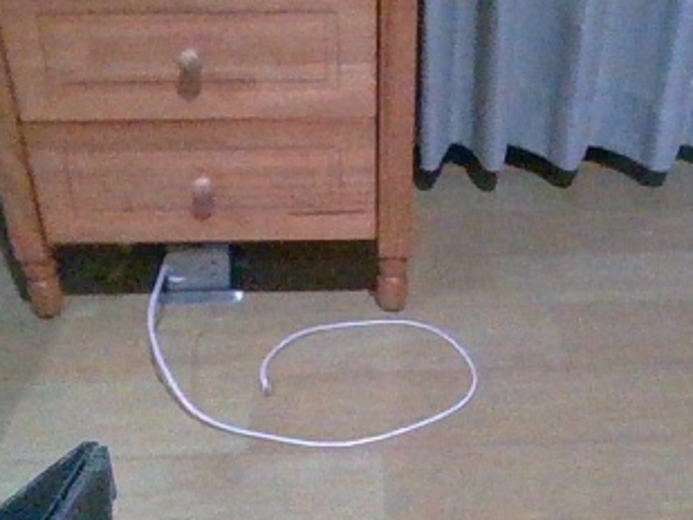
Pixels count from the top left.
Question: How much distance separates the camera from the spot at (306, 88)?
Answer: 94.7 cm

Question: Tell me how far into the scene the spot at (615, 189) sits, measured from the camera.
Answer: 136.5 cm

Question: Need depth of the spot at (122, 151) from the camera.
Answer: 98.1 cm

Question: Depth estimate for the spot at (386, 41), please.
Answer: 92.0 cm

